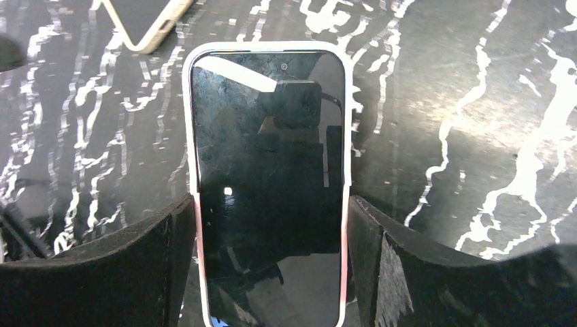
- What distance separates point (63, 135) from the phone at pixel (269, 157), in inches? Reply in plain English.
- In the real scene, point (63, 135) and the phone at pixel (269, 157) are separated by 11.5 inches, point to point.
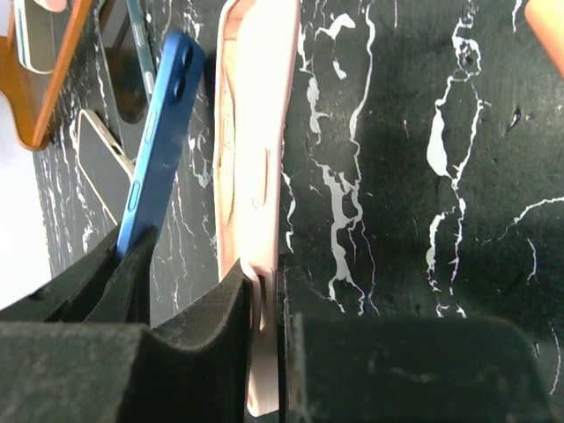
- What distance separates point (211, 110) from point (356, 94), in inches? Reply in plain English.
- In the real scene, point (211, 110) and point (356, 94) are separated by 4.8 inches, point to point.
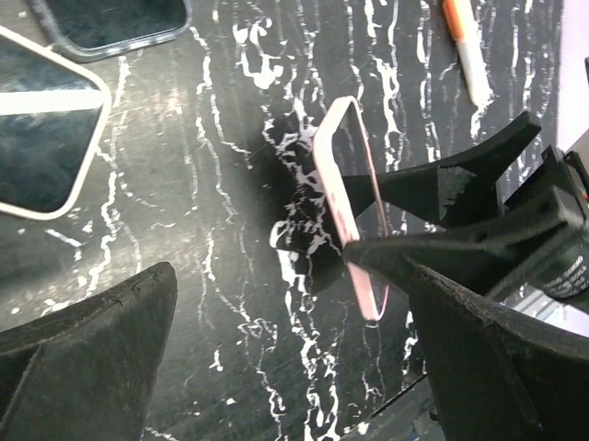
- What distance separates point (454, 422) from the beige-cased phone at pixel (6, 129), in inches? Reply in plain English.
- In the real scene, point (454, 422) and the beige-cased phone at pixel (6, 129) are separated by 8.3 inches, point to point.
